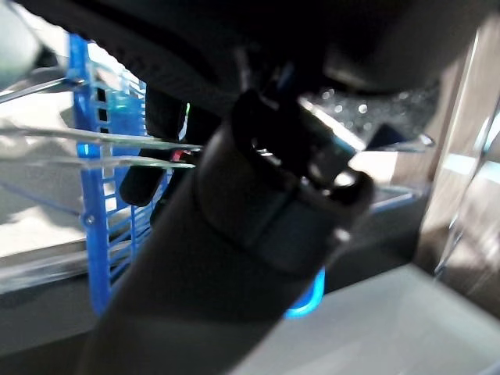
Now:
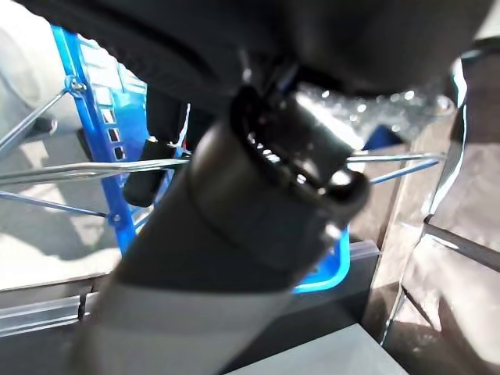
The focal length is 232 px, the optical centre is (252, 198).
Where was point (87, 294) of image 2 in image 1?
hidden
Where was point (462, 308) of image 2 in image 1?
out of view
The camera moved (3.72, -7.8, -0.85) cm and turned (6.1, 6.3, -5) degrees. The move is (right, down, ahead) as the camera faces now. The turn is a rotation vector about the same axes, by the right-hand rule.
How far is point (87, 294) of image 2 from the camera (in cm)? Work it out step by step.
Same point in image 1: hidden, so can't triangulate
Depth by eye ≈ 47.9 cm
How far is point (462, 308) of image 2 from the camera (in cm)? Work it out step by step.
Same point in image 1: out of view, so can't triangulate
Depth by eye ≈ 69.5 cm
